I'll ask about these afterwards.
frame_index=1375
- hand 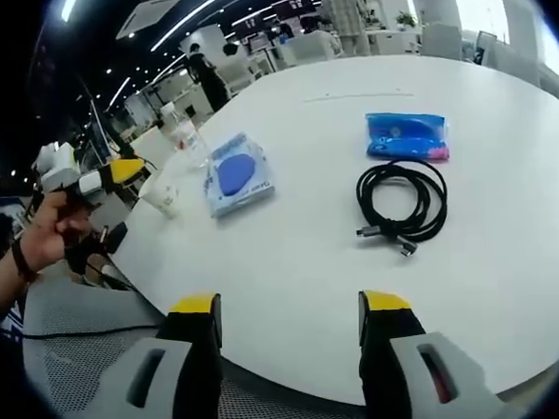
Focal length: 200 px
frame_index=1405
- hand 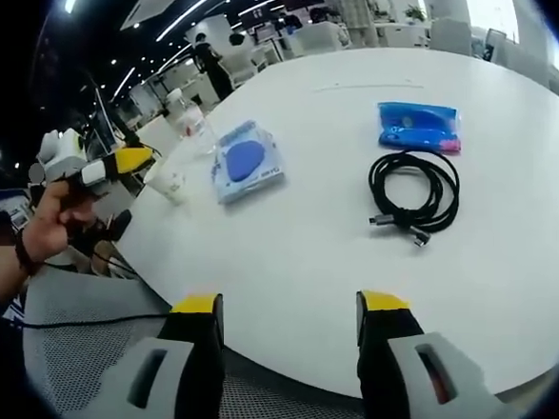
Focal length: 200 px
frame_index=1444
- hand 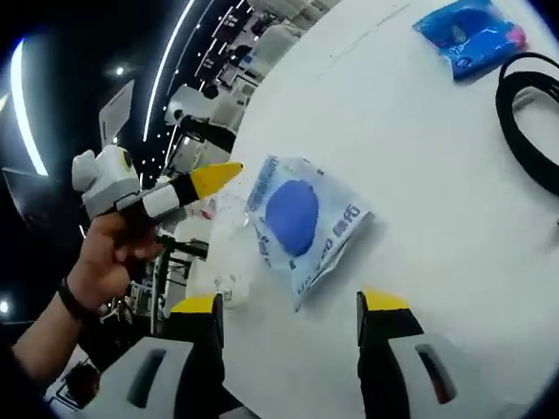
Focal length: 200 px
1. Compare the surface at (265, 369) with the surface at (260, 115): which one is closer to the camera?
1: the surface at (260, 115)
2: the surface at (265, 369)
2: the surface at (265, 369)
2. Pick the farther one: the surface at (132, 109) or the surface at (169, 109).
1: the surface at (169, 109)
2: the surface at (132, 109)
1: the surface at (169, 109)
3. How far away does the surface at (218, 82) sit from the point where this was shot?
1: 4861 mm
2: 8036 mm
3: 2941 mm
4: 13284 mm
3: 2941 mm
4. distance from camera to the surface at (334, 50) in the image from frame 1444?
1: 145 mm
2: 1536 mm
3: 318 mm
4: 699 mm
3: 318 mm
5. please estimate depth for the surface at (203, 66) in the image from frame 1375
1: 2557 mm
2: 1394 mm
1: 2557 mm
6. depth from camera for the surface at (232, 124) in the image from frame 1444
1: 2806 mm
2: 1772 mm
1: 2806 mm
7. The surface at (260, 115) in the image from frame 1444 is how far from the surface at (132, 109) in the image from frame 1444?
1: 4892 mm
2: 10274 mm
1: 4892 mm
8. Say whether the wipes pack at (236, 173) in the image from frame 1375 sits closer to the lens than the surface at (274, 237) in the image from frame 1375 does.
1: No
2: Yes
1: No
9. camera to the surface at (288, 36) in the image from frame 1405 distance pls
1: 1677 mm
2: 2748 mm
2: 2748 mm
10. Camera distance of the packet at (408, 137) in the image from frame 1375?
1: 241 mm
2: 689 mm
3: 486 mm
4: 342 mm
1: 241 mm
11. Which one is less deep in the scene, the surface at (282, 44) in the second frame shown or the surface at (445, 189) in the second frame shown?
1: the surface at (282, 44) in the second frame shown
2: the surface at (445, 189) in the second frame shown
2: the surface at (445, 189) in the second frame shown
